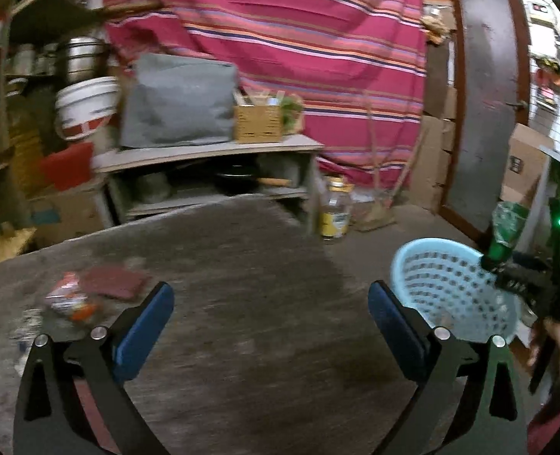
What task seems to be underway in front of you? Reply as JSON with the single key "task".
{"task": "tidying up or sorting items on a dark surface, possibly into a basket"}

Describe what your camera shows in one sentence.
A dark surface with some crumpled items on the left and a round, light-blue basket on the right, in a cluttered room with a striped pink cloth hanging behind a shelf, and blue-tipped gripper fingers in the foreground.

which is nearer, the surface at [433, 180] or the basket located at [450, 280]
basket located at [450, 280]

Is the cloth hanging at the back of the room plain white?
No, it's pink with stripes.

